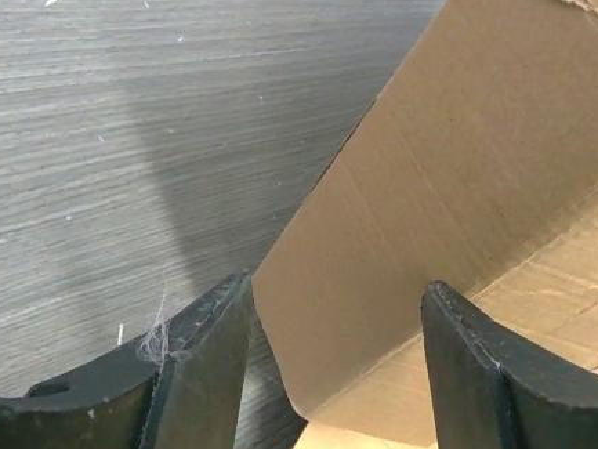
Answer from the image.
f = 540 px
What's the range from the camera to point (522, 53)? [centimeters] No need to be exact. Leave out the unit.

12

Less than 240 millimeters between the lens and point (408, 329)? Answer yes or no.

Yes.

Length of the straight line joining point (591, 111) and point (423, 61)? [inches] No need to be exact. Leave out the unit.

2

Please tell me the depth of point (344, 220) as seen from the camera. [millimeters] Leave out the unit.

182

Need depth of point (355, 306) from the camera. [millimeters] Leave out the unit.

180

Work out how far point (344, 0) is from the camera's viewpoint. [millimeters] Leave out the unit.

380

